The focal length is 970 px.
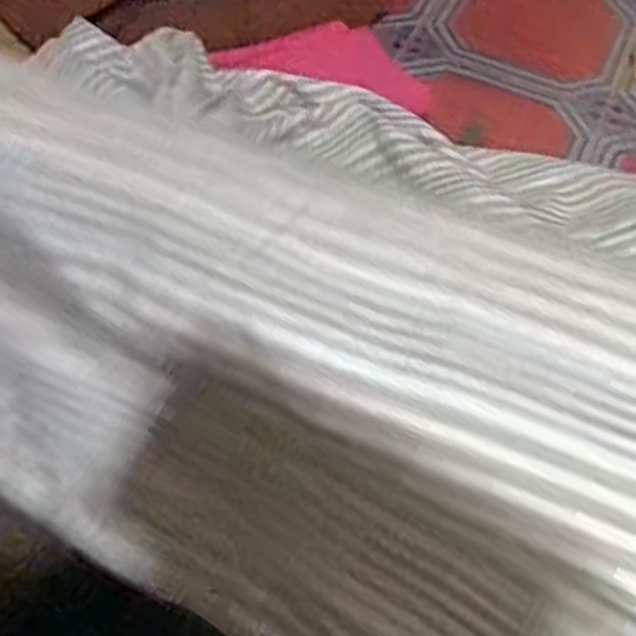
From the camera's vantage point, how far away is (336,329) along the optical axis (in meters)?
0.27

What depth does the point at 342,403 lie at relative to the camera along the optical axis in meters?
0.26

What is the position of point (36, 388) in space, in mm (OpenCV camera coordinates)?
(-100, 24, 358)

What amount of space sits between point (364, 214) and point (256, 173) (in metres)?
0.04

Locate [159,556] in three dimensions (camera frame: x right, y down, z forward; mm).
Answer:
(-53, 77, 342)

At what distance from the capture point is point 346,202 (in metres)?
0.29

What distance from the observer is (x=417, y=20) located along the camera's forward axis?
78.9 cm

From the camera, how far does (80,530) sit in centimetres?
35.5

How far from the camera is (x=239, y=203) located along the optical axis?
0.29 m

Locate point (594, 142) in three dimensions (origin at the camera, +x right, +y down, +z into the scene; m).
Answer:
(0.207, -0.132, 0.715)

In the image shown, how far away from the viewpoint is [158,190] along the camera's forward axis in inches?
11.31

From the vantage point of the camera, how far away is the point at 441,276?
0.896ft

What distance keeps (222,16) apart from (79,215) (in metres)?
0.43

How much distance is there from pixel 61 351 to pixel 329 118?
27.8 centimetres

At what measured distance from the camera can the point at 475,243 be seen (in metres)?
0.28

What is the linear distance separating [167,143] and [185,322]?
59mm
